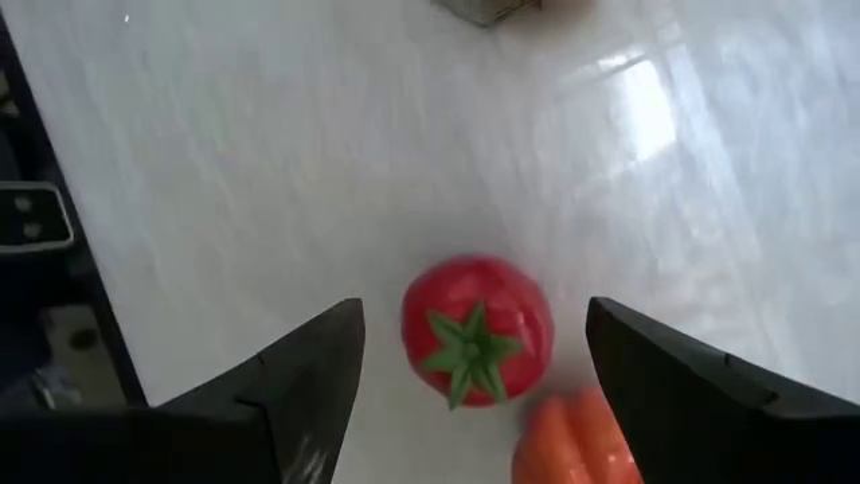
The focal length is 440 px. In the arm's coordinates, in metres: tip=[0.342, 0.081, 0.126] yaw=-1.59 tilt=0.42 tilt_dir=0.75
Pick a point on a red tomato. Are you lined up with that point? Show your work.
Red tomato: pixel (479, 330)
Going straight down, the gripper lands at: (512, 279)
Gap right in the picture ≈ -0.012 m
Gap up in the picture ≈ -0.019 m
Picture right, in the arm's axes = (cos(yaw), sin(yaw)) = (cos(-1.59), sin(-1.59)) = (-0.019, -1.000)
Picture up, in the arm's axes = (-sin(yaw), cos(yaw)) = (1.000, -0.019)
Move = gap right × picture right + gap up × picture up = -0.012 × (-0.019, -1.000) + (-0.019) × (1.000, -0.019) = (-0.019, 0.012) m
Goal = tip + move = (0.342, 0.081) + (-0.019, 0.012) = (0.323, 0.093) m
Length of the move = √((-0.019)² + 0.012²) = 0.022 m
Lined up (within 0.02 m)? 0.022 ≥ 0.02, so no
